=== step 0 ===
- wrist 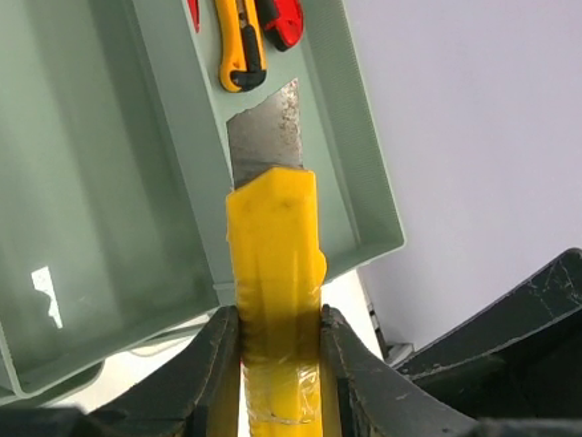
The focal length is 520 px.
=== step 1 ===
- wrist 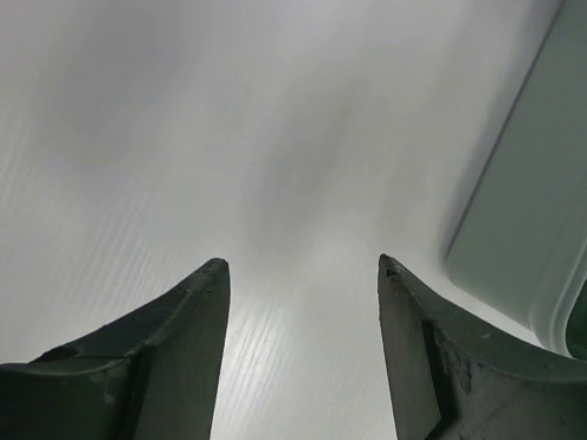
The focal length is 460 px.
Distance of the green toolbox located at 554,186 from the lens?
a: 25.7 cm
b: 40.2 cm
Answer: a
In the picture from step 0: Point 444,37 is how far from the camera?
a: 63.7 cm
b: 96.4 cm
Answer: a
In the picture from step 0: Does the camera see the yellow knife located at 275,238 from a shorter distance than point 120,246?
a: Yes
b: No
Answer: a
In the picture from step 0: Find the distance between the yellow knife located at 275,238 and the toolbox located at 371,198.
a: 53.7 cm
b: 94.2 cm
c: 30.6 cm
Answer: c
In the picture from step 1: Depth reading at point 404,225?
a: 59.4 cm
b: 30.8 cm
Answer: b
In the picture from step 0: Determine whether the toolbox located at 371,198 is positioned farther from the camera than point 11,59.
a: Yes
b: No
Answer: a
